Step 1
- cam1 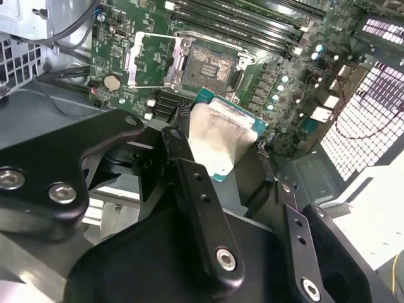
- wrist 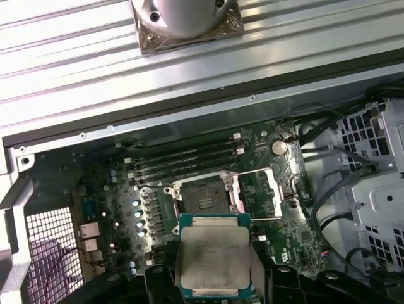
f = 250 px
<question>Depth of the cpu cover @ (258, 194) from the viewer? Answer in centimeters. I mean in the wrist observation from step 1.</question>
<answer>33.8 centimetres</answer>
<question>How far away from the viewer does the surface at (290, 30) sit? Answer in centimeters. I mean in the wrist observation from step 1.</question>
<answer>37.8 centimetres</answer>
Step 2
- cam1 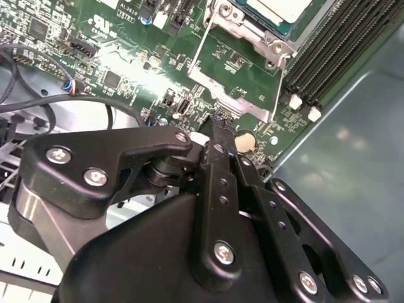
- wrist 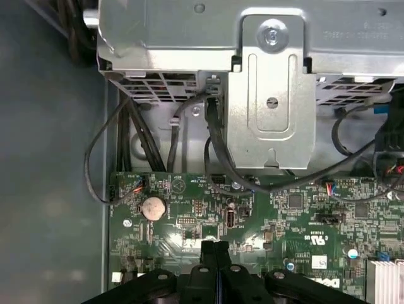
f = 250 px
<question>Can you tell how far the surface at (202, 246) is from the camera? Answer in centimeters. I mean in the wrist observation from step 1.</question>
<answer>15.6 centimetres</answer>
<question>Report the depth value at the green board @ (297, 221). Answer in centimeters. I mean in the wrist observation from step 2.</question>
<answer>21.7 centimetres</answer>
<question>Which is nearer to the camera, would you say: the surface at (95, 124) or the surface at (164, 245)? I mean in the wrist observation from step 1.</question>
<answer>the surface at (95, 124)</answer>
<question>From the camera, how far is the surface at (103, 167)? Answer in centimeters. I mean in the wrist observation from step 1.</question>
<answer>34.6 centimetres</answer>
